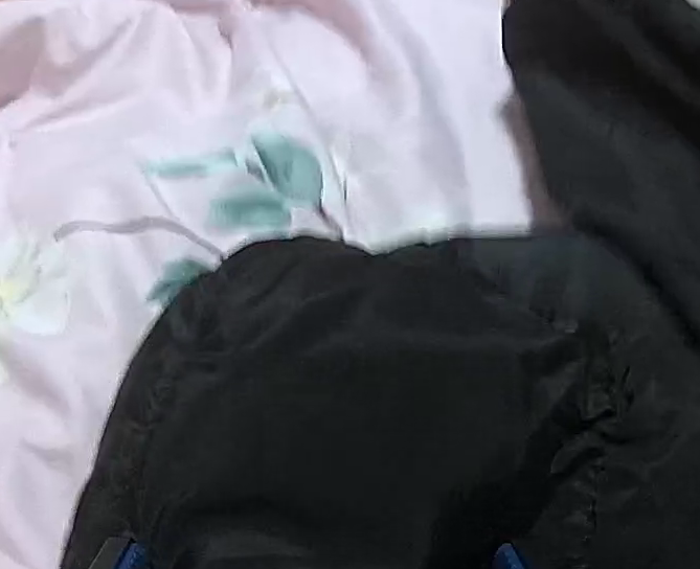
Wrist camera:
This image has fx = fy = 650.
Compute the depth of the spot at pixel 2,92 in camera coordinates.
I'd say 14.3 inches.
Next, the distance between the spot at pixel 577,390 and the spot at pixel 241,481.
They're about 2.8 inches apart.
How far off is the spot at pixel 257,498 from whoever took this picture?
4.3 inches from the camera.
